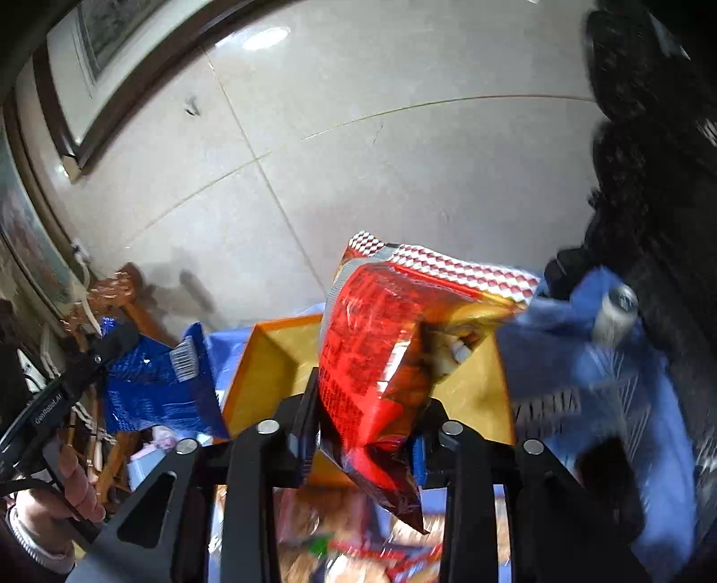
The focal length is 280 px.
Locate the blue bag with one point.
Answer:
(157, 390)

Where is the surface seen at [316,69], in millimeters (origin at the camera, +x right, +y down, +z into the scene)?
(-53, -289, 244)

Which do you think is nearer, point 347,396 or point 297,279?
point 347,396

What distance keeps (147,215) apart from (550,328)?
28.75 inches

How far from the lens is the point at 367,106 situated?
0.914 feet

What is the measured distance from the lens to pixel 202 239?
0.44 metres

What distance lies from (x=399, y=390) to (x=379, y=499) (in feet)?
0.15

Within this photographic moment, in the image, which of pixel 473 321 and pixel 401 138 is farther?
pixel 401 138

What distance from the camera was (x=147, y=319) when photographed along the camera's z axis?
433 mm

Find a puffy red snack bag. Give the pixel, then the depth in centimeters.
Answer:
(372, 359), 7.7 centimeters

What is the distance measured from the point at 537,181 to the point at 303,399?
413 mm

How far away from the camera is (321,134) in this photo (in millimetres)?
311

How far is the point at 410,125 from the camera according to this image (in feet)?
0.96

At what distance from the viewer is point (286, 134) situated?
310 mm

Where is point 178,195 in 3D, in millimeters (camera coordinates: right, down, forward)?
(-316, -191, 377)

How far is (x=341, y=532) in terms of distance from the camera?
0.23 metres

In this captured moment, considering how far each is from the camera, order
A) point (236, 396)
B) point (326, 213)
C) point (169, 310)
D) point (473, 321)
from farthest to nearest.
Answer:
point (169, 310) → point (326, 213) → point (236, 396) → point (473, 321)

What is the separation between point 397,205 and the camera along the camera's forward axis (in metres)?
0.38

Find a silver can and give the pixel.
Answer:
(618, 310)

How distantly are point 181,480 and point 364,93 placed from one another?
1.240 feet
